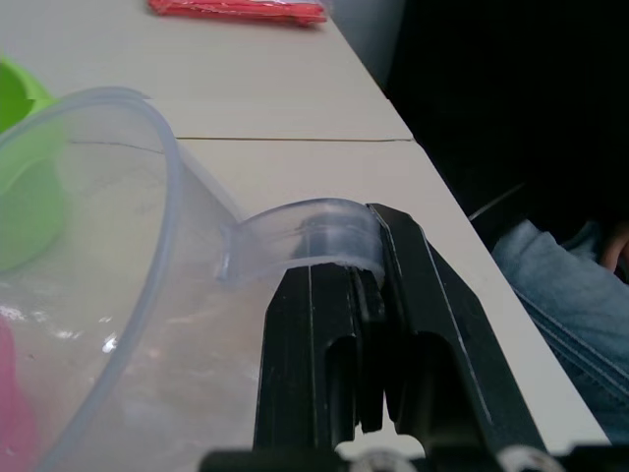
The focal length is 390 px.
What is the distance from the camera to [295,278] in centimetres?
6.7

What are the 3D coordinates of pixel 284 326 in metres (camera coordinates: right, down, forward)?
(-0.004, 0.015, 0.060)

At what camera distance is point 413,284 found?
0.206 feet

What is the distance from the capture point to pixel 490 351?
0.191 feet

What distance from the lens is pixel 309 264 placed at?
0.227 ft

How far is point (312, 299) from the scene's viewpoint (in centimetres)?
6.3

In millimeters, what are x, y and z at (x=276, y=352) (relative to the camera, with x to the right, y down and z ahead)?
(-5, 18, 57)

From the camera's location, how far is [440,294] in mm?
62

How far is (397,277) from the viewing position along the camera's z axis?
0.06m

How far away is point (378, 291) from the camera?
66mm

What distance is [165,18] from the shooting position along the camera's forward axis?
47.6 centimetres

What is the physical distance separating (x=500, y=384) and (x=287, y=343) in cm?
3.3

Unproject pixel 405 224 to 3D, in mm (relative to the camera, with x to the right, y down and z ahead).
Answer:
(18, -1, 76)
